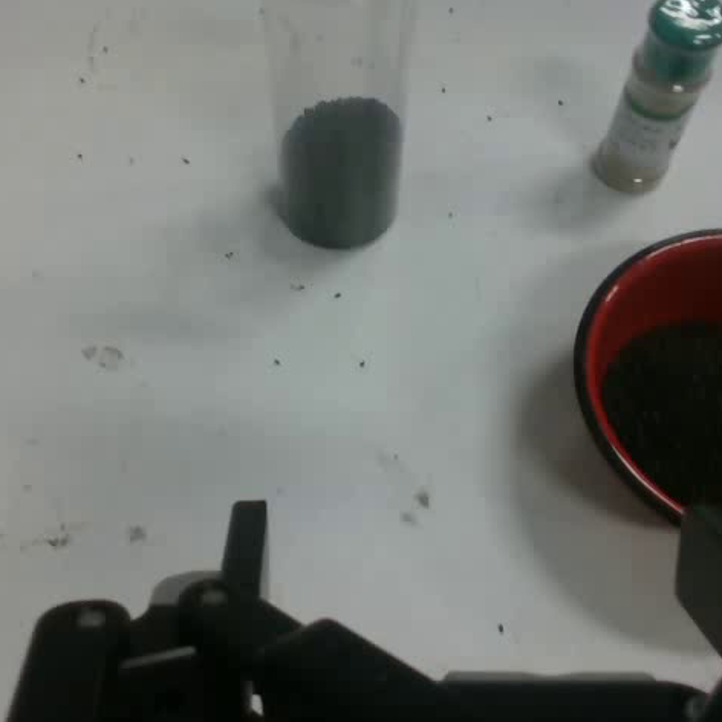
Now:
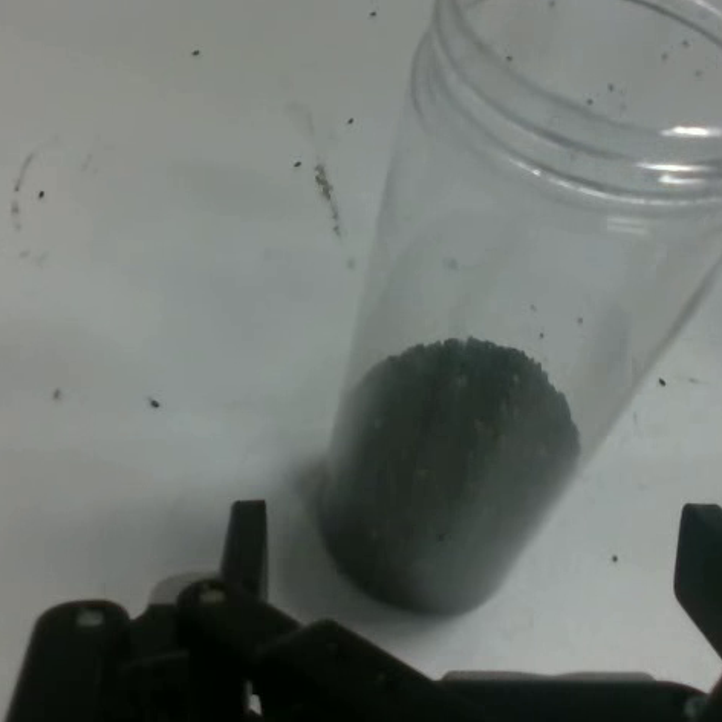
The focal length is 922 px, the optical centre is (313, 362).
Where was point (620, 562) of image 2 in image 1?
[455, 216]
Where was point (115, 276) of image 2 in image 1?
[155, 93]
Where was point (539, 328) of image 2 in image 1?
[332, 58]
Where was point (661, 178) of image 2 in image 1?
out of view
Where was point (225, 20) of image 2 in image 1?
out of view
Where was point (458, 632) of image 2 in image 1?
[360, 257]
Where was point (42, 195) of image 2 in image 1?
[105, 49]
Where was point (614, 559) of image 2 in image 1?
[450, 214]
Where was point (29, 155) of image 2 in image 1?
[94, 26]
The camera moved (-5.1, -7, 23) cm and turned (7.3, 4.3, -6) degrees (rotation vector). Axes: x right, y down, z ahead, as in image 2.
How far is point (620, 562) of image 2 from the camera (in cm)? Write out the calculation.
Same point in image 1: (455, 216)
Lens distortion: small
Corrected for the turn = (455, 216) rotated by (-7.3, -4.3, 6) degrees = (392, 347)
Disparity in x = 392 - 620 = -228 px
Pixels from centre = 392 - 313 = 79 px
Depth = (focal length * move right - pixels from centre * move ahead) / disparity = (922 * (-5.1) - 79 * 23) / (-228) = (-4702.2 - 1817) / (-228) = -6519.2 / (-228) = 28.6 cm
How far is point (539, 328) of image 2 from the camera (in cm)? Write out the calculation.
Same point in image 1: (332, 58)
Lens distortion: small
Corrected for the turn = (332, 58) rotated by (-7.3, -4.3, 6) degrees = (288, 183)
Disparity in x = 288 - 539 = -251 px
Pixels from centre = 288 - 313 = -25 px
Depth = (focal length * move right - pixels from centre * move ahead) / disparity = (922 * (-5.1) - (-25) * 23) / (-251) = (-4702.2 - (-575)) / (-251) = -4127.2 / (-251) = 16.4 cm
